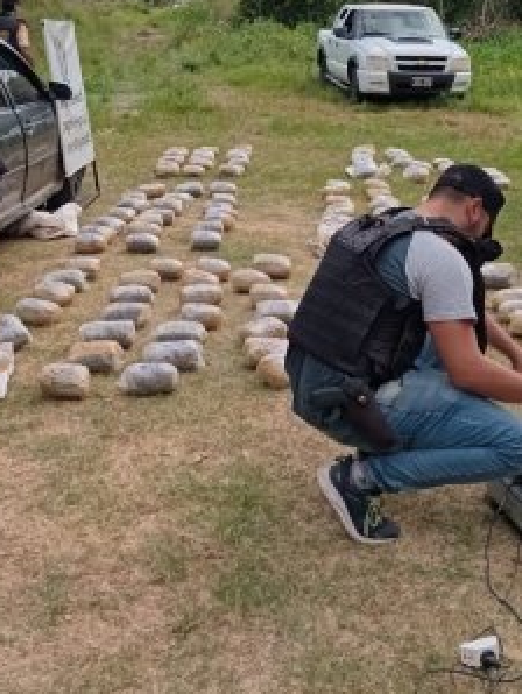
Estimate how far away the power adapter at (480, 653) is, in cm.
280.9
